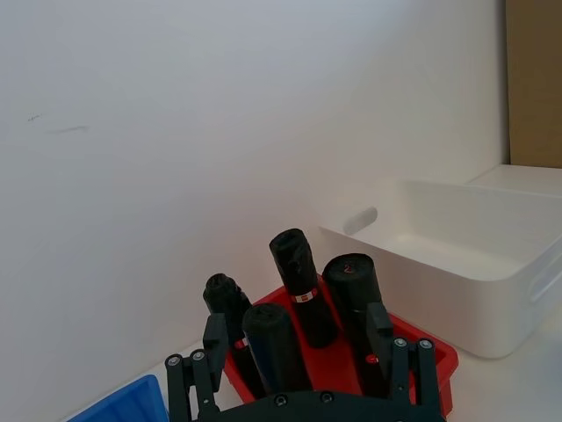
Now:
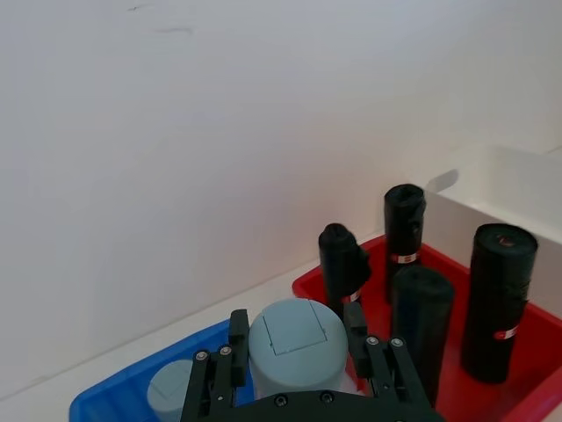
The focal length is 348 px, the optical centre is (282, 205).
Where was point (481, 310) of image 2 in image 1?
[349, 337]
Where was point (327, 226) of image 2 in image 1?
[211, 277]
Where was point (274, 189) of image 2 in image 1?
[193, 250]
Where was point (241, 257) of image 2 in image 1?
[171, 318]
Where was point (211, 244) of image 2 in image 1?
[137, 309]
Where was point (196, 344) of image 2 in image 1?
[107, 406]
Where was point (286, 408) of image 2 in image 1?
on the gripper
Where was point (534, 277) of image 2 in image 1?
[421, 299]
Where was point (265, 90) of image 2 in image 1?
[166, 166]
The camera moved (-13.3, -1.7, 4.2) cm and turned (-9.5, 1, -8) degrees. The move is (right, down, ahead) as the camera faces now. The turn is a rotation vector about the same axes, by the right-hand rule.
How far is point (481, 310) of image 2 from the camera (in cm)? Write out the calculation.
Match in image 1: (349, 337)
Lens distortion: small
Corrected for the turn = (349, 337) rotated by (9.5, -1, 8) degrees = (326, 281)
Disparity in x = 326 − 481 = -155 px
Pixels from centre = 326 − 282 = 44 px
Depth = (focal length × move right − pixels from centre × move ahead) ÷ disparity = (348 × (-13.3) − 44 × 4.2) ÷ (-155) = (-4628.4 − 184.8) ÷ (-155) = -4813.2 ÷ (-155) = 31.1 cm
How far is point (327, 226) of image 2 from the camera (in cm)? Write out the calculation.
Match in image 1: (211, 277)
Lens distortion: small
Corrected for the turn = (211, 277) rotated by (9.5, -1, 8) degrees = (201, 208)
Disparity in x = 201 − 327 = -126 px
Pixels from centre = 201 − 282 = -81 px
Depth = (focal length × move right − pixels from centre × move ahead) ÷ disparity = (348 × (-13.3) − (-81) × 4.2) ÷ (-126) = (-4628.4 − (-340.2)) ÷ (-126) = -4288.2 ÷ (-126) = 34.0 cm
